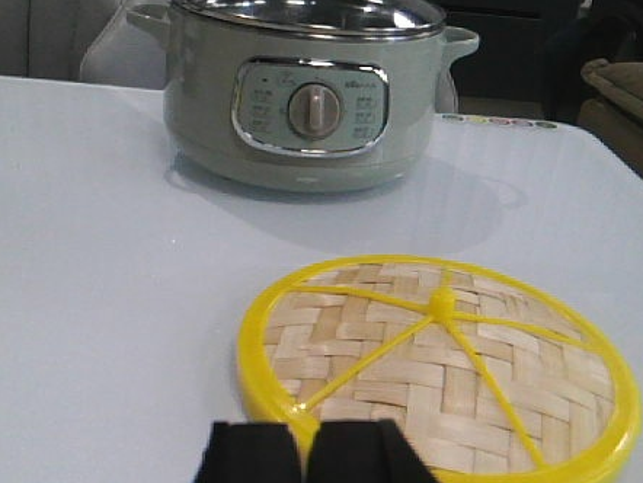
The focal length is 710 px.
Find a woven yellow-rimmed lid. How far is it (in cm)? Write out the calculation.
Location: (515, 400)
Opposite edges: (253, 305), (629, 453)
Apparent size = √((629 - 253)² + (453 - 305)²) = 404 px
Real size ≈ 21.3 cm
Depth = focal length · real size / apparent size = 710 · 21.3 / 404 = 37.4 cm
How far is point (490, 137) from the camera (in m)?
0.81
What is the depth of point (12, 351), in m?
0.40
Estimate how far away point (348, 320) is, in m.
0.40
